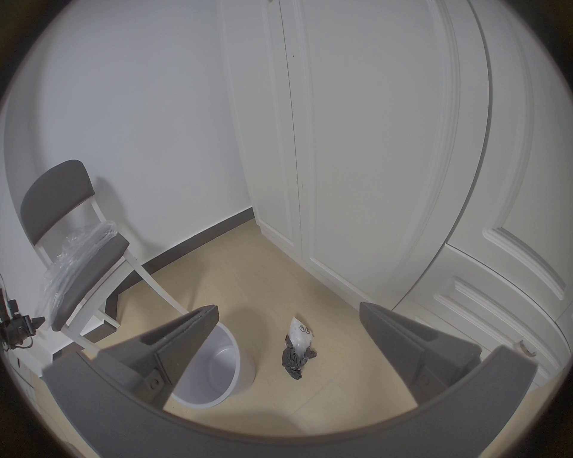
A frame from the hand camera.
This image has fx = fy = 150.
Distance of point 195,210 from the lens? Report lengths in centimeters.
Roughly 83.9 cm.
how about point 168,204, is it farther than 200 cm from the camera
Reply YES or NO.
NO
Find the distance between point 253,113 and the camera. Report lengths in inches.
Close to 17.8 in.
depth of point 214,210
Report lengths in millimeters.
922 mm.
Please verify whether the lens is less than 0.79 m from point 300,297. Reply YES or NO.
YES
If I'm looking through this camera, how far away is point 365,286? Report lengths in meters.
Close to 0.426 m.
